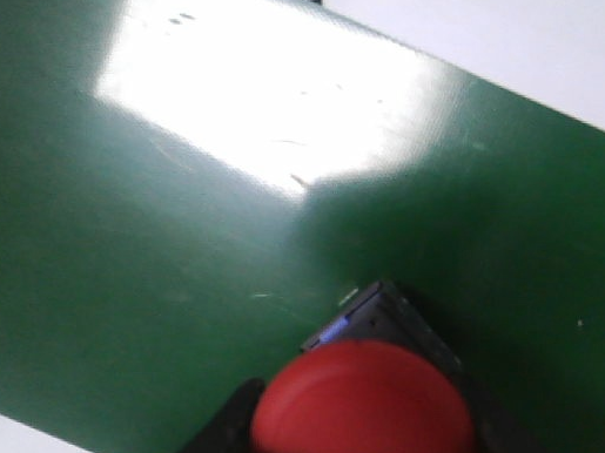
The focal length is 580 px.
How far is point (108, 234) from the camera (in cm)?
17.0
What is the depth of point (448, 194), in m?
0.167
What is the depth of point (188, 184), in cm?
16.8
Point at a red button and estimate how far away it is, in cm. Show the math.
Pixel: (361, 448)
Edge pixels: (253, 449), (475, 449)
Apparent span = 475 − 253 = 222 px
Real span ≈ 3.5 cm
Depth = focal length × real span ÷ apparent span = 580 × 3.5 ÷ 222 = 9.1 cm
